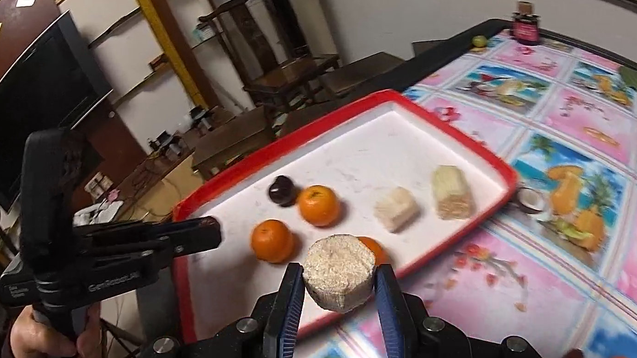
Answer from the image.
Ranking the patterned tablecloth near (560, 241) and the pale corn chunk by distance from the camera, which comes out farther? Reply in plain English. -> The patterned tablecloth is more distant.
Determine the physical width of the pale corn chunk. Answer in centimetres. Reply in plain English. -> I'd put it at 2.9 cm.
